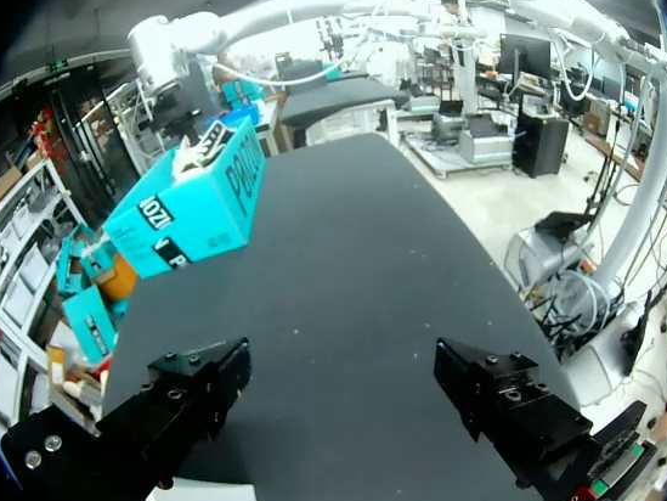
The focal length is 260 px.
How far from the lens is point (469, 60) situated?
1380mm

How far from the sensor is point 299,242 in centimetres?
43.0

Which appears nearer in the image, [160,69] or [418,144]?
[160,69]

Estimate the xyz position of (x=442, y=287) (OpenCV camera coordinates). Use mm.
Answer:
(141, 48, 309)

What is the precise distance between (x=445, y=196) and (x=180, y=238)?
5.374ft

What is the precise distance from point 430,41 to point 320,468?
4.115 metres

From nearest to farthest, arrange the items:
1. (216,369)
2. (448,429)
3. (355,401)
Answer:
1. (216,369)
2. (448,429)
3. (355,401)

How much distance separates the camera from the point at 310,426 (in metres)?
0.221

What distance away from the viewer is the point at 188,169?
42.7 centimetres

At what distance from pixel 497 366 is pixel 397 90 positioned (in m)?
1.604

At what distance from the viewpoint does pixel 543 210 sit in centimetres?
133.3

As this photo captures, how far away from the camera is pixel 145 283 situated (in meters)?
0.446

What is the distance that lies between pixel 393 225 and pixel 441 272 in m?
0.123

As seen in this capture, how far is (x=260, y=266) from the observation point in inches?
16.02

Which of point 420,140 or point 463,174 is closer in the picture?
point 463,174

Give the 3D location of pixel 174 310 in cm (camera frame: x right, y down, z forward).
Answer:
(-27.6, 10.2, 37.5)

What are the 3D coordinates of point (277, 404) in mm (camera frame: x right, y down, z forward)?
(-63, 170, 244)

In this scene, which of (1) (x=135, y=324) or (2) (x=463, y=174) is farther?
(2) (x=463, y=174)

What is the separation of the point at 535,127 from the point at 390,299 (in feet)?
6.737

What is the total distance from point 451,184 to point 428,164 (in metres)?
0.281

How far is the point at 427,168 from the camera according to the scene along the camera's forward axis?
6.303 feet

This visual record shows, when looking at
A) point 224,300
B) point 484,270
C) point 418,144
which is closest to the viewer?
point 484,270

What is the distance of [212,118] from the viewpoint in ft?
4.530
